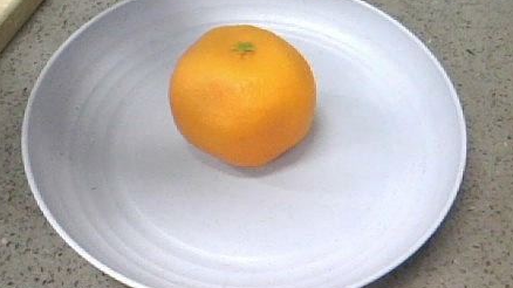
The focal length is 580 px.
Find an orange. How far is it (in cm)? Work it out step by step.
Location: (241, 93)
Edge pixels: (192, 44), (293, 144)
Apparent size = √((293 − 192)² + (144 − 44)²) = 142 px
Real size ≈ 7.1 cm
Distance = focal length × real size / apparent size = 580 × 7.1 / 142 = 29.0 cm
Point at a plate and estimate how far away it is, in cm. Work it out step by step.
Location: (198, 231)
Edge pixels: (22, 144), (465, 144)
Apparent size = 465 − 22 = 443 px
Real size ≈ 22.1 cm
Distance = focal length × real size / apparent size = 580 × 22.1 / 443 = 28.9 cm
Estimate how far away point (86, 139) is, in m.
0.31
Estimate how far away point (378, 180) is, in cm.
31.6
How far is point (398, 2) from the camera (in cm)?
40.9
